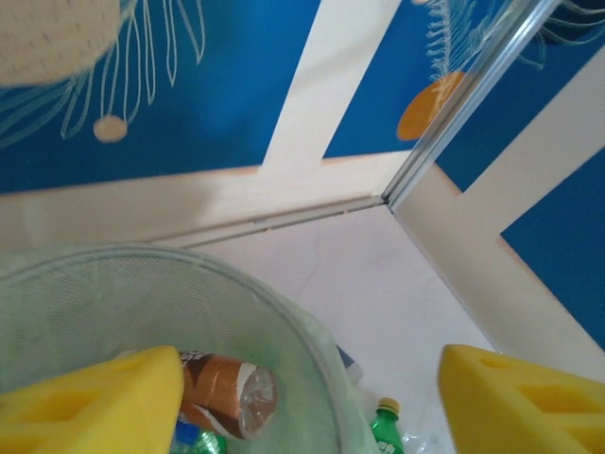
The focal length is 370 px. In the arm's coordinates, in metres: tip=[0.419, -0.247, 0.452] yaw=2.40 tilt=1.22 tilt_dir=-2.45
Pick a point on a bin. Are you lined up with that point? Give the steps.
Bin: at (95, 303)
Where the gripper would land if it went straight down: below the picture
Gap right in the picture ≈ -0.100 m
Gap up in the picture ≈ 0.112 m
Picture right, in the arm's axes = (cos(yaw), sin(yaw)) = (cos(2.40), sin(2.40)) = (-0.737, 0.675)
Picture up, in the arm's axes = (-sin(yaw), cos(yaw)) = (-0.675, -0.737)
Move = gap right × picture right + gap up × picture up = -0.100 × (-0.737, 0.675) + 0.112 × (-0.675, -0.737) = (-0.002, -0.150) m
New position = tip + move = (0.419, -0.247) + (-0.002, -0.150) = (0.417, -0.397) m
Length of the move = √((-0.002)² + (-0.150)²) = 0.150 m
Lined up (within 0.02 m)? 0.150 ≥ 0.02, so no
